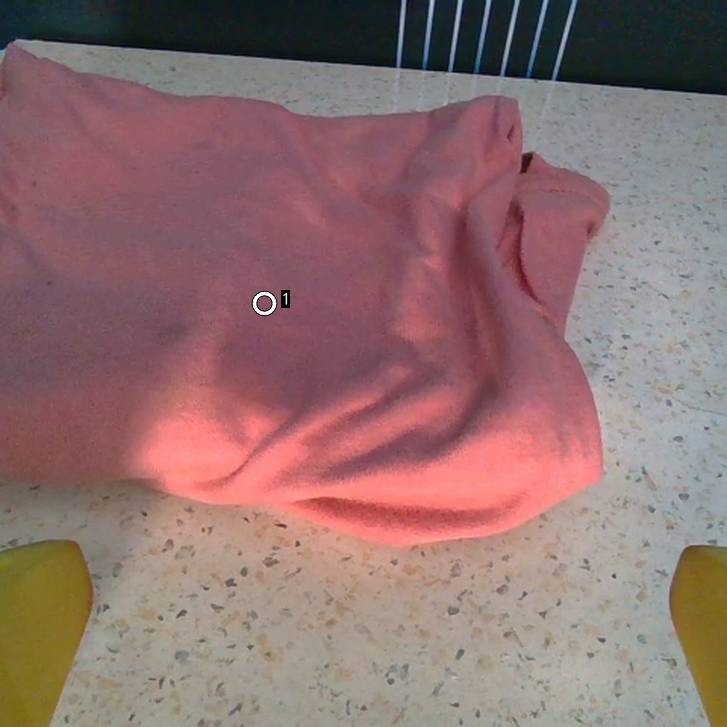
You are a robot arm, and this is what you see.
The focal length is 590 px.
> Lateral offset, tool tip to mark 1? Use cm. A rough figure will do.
left by 4
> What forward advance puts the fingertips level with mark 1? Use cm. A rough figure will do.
11
